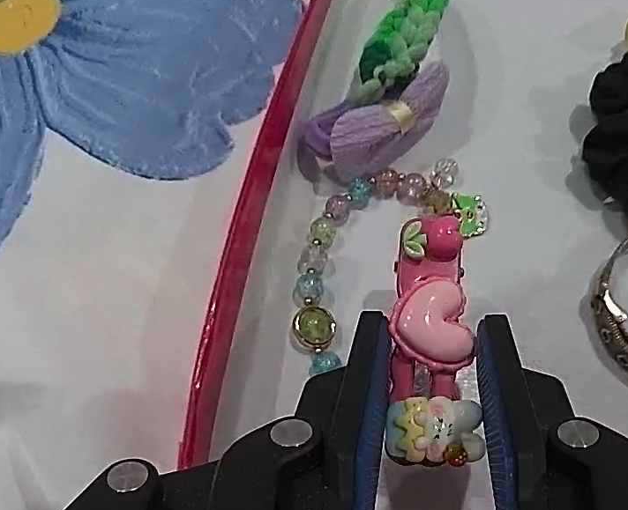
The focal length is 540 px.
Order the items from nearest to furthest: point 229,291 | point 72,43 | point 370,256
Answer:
1. point 229,291
2. point 370,256
3. point 72,43

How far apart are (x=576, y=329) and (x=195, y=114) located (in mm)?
140

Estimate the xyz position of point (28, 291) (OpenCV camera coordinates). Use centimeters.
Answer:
(-8.5, 1.2, 14.5)

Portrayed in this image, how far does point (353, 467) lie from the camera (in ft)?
0.261

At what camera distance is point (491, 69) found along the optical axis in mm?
196

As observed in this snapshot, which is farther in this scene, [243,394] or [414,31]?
[414,31]

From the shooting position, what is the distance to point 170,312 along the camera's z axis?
0.148 metres

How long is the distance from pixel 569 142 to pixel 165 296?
0.148 meters

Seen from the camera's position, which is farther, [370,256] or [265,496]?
[370,256]

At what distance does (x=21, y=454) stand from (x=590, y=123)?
0.221 meters

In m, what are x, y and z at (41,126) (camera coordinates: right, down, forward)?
(-0.097, -0.041, 0.170)

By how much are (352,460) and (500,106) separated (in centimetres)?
15.2

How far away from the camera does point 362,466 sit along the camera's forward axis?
3.20 inches

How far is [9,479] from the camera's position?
0.123m

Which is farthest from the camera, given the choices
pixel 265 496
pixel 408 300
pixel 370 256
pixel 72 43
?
pixel 72 43

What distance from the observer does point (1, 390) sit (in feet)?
0.437

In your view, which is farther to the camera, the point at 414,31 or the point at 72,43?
the point at 72,43

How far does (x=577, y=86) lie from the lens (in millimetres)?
191

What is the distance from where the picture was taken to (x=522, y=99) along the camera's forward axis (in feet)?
0.620

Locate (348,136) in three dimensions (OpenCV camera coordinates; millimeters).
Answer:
(10, -35, 158)

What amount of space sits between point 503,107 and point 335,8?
7.7cm

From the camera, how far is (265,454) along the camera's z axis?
0.080 meters

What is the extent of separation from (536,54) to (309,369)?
0.155 m
